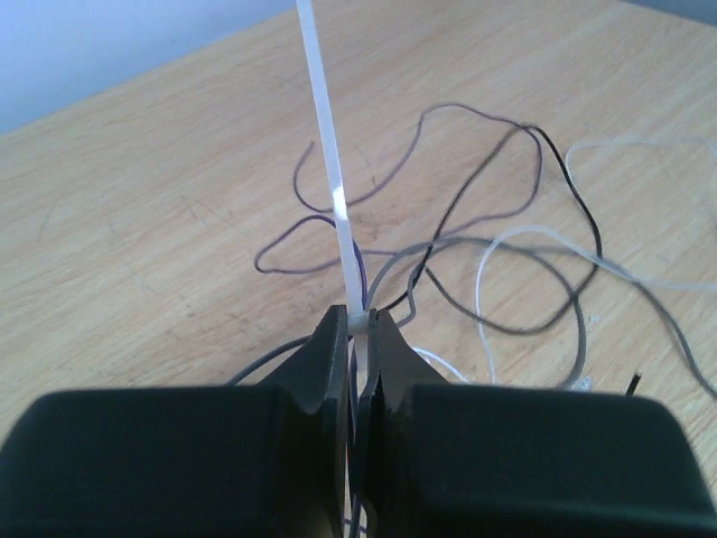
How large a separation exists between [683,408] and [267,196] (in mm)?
308

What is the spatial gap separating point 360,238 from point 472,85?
0.716ft

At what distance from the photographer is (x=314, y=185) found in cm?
36.0

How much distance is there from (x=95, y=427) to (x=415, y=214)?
0.310m

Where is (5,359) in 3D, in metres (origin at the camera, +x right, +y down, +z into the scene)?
(-0.231, 0.058, 0.283)

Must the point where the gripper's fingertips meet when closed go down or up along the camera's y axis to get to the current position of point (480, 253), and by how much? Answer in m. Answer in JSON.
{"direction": "up", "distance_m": 0.029}

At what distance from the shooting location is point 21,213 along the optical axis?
368 millimetres

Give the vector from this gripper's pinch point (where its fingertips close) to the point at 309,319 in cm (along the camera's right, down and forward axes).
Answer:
(-2.5, 1.4, 13.4)

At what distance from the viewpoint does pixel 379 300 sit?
28.9cm

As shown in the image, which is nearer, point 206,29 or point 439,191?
point 439,191

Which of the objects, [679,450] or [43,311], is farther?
[43,311]

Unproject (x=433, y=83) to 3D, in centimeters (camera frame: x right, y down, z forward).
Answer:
(7.4, -18.6, 43.5)

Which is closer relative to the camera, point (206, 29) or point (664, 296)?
point (664, 296)

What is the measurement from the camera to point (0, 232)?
0.356 m

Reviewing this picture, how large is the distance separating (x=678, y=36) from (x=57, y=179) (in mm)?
623

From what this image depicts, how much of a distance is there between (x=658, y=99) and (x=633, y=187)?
0.408ft

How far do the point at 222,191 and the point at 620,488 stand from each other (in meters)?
0.369

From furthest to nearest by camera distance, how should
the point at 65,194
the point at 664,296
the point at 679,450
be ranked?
1. the point at 65,194
2. the point at 664,296
3. the point at 679,450

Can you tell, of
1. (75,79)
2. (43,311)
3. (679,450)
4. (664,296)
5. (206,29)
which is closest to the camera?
(679,450)

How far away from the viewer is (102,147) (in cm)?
41.5

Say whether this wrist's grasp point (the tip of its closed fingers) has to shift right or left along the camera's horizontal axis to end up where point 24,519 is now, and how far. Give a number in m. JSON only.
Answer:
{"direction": "left", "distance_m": 0.016}

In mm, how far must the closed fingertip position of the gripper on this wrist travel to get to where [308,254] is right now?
172

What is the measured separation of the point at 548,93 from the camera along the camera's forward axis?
0.408 m

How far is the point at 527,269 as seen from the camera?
11.54 inches

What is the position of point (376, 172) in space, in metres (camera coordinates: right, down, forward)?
(0.015, -0.081, 0.363)

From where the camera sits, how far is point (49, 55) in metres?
0.468

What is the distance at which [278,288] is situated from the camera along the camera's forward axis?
0.301m
